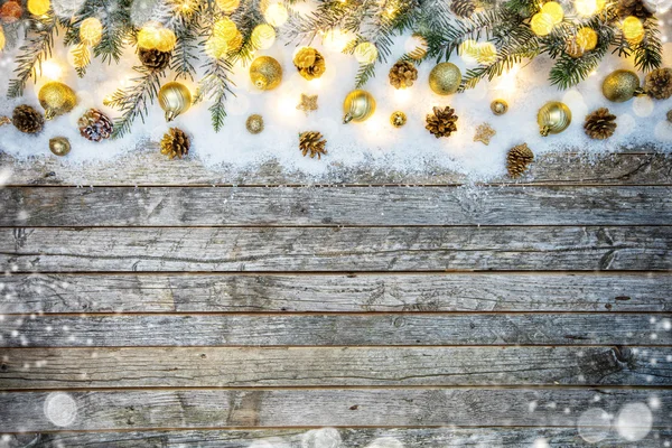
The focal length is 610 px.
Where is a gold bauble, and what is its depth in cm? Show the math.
Pixel: (621, 85)
Edges: (603, 91), (638, 81)
Size in the image = sqrt((638 - 603)**2 + (91 - 81)**2) = 36 px
Physical size ~ 6.3 cm
Depth = focal length * physical size / size in the image = 610 * 6.3 / 36 = 106.8 cm
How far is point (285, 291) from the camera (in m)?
1.114
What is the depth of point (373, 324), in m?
1.118
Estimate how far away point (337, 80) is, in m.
1.079
